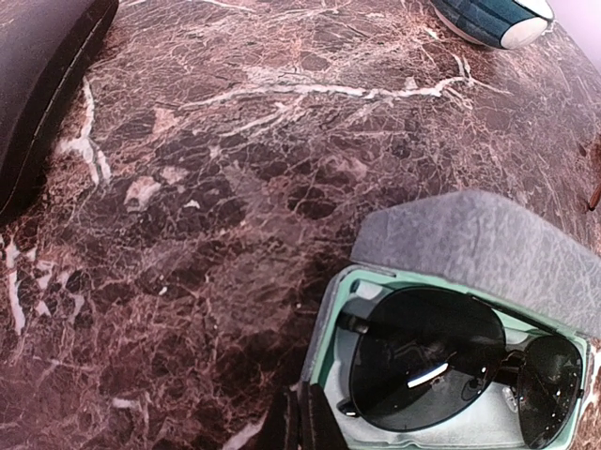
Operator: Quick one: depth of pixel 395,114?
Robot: About 158 mm
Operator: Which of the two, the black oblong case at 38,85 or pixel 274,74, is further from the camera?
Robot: Pixel 274,74
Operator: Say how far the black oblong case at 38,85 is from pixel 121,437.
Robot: About 139 mm
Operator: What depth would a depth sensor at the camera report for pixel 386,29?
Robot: About 185 mm
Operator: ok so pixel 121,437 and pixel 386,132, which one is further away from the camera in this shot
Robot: Pixel 386,132
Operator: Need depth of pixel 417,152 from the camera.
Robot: About 152 mm
